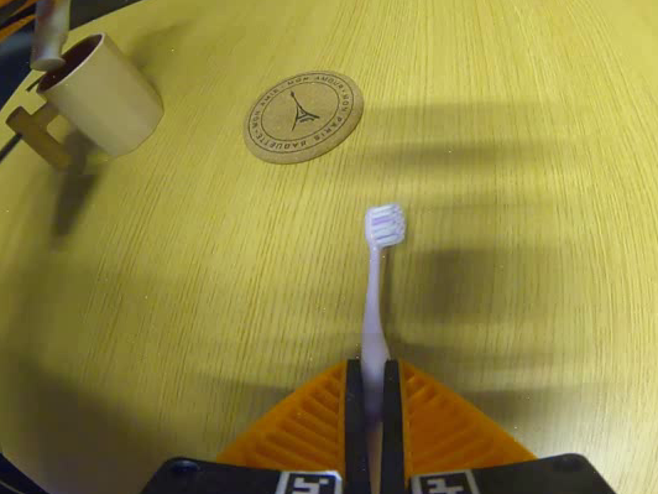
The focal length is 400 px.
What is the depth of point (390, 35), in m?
0.322
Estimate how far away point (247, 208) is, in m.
0.250
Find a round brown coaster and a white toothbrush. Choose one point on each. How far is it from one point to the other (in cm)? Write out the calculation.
Round brown coaster: pixel (302, 118), depth ≈ 28.3 cm
White toothbrush: pixel (385, 217), depth ≈ 20.9 cm
Difference across the image ≈ 9.4 cm
Depth difference = 28.3 − 20.9 = 7.4 cm
Distance = √(difference across the image² + depth difference²) = √(9.4² + 7.4²) = 12.0 cm
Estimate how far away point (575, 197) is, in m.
0.204
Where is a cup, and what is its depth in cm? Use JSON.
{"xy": [99, 93], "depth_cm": 25.6}
